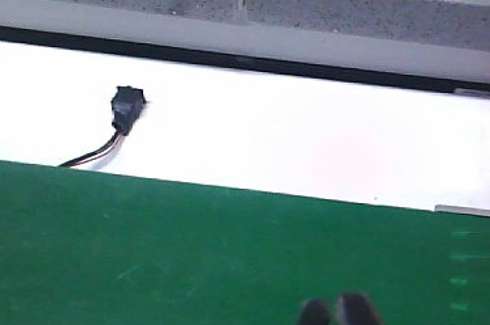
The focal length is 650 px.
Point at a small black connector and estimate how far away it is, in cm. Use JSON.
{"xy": [129, 101], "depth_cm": 49.4}
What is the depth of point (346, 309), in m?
0.107
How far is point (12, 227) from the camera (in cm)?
35.2
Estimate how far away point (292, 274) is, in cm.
34.1
